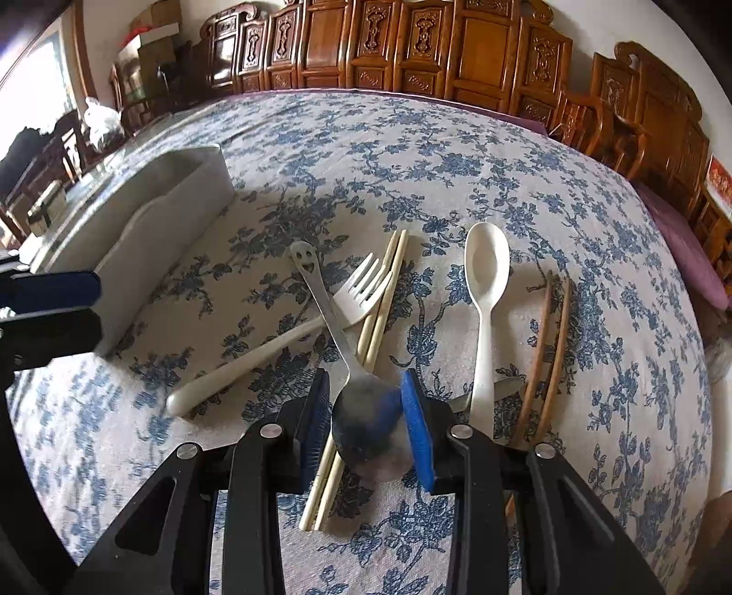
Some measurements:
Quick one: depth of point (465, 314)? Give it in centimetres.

Close to 16.4 centimetres.

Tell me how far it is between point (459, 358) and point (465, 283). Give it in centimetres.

Around 5.4 centimetres, point to point.

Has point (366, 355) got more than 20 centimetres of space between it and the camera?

No.

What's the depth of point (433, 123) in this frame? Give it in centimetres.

36.1 centimetres from the camera.

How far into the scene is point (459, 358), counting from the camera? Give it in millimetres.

Somewhere near 148 millimetres.

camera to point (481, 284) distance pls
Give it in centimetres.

Approximately 17.3 centimetres.

